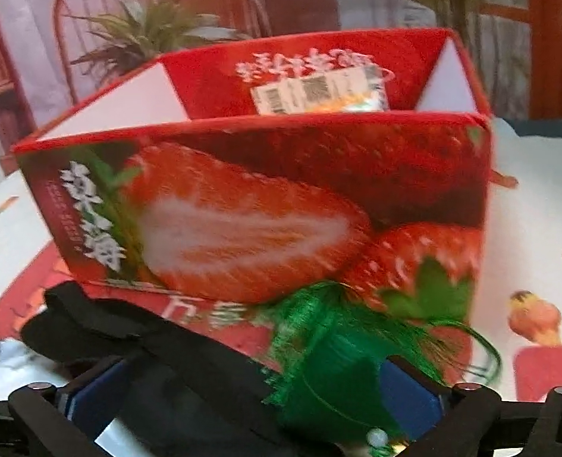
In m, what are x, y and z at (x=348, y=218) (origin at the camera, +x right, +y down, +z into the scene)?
(0.036, -0.005, 0.233)

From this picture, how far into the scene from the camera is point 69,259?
1.100 ft

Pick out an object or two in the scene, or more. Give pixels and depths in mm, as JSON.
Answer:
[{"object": "labelled packet", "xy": [324, 91], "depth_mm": 425}, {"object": "black cloth", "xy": [181, 365], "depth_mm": 236}]

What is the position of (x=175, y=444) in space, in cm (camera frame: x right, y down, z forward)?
(-5.2, 10.7, 20.0)

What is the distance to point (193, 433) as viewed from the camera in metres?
0.202

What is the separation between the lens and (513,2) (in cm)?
51.4

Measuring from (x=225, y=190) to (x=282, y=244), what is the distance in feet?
0.149

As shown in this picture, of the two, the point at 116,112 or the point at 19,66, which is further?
the point at 19,66

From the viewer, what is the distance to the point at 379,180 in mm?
214

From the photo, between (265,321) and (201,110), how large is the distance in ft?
0.925

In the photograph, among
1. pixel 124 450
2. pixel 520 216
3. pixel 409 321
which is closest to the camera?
pixel 124 450

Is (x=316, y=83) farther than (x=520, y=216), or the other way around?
(x=316, y=83)

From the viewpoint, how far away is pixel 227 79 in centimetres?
44.8

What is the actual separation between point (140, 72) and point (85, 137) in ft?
0.667

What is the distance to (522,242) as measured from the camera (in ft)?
0.992

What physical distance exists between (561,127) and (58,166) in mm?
539

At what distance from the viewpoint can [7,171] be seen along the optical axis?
38.28 inches

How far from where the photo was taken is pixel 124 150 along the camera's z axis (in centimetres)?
25.0
